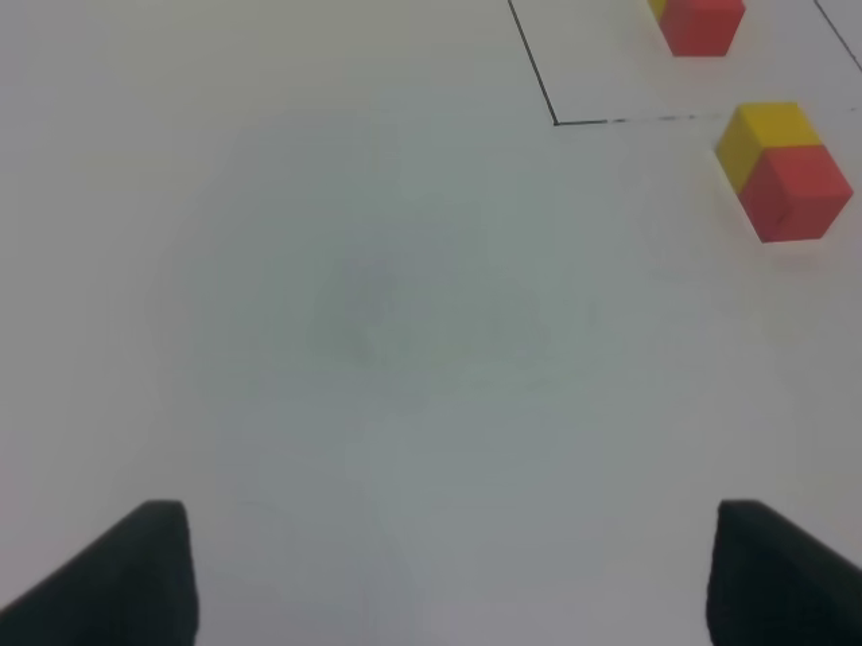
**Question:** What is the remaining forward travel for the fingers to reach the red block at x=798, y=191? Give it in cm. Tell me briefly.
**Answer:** About 35.0 cm.

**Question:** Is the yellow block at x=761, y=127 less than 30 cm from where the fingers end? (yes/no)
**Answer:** no

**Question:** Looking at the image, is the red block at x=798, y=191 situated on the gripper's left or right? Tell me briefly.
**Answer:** Right.

